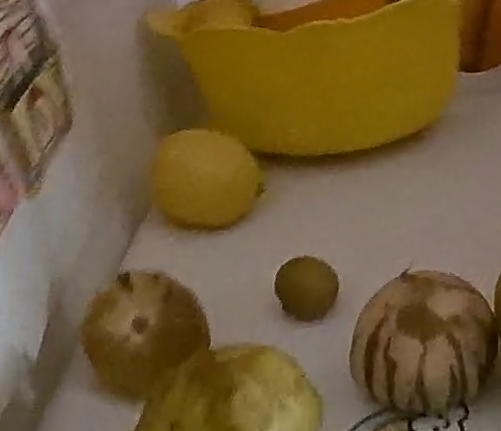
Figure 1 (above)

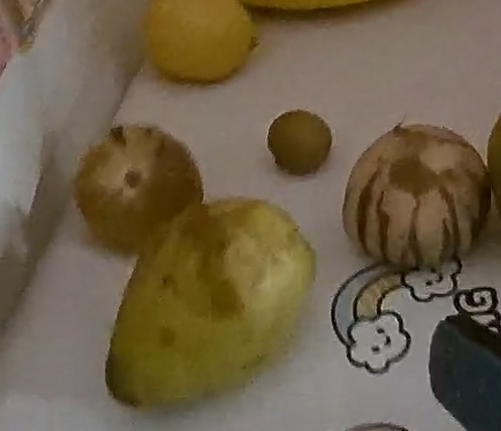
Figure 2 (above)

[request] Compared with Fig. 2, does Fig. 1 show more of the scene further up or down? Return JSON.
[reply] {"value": "up"}
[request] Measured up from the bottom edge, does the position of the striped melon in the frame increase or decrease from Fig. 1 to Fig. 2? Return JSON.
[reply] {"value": "increase"}
